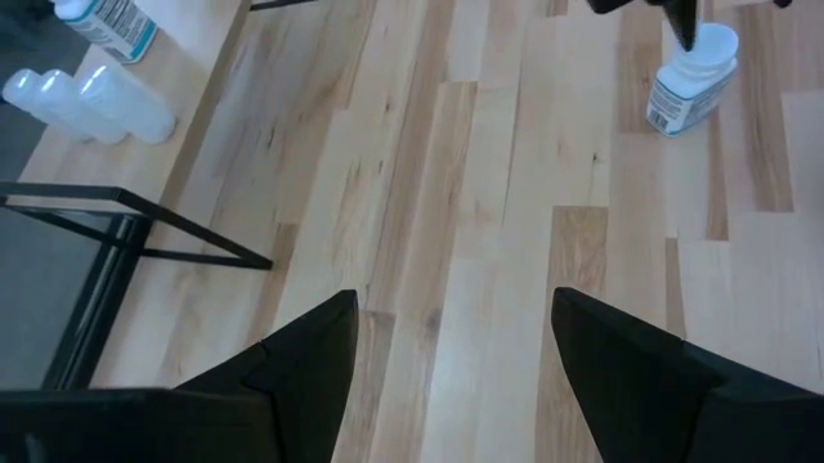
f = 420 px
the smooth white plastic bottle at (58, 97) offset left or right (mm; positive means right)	-292
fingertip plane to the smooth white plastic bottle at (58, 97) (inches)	10
